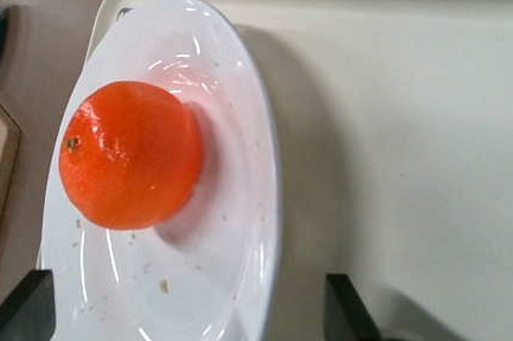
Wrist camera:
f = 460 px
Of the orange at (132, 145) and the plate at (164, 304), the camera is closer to the orange.
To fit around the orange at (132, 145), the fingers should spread 6 cm.
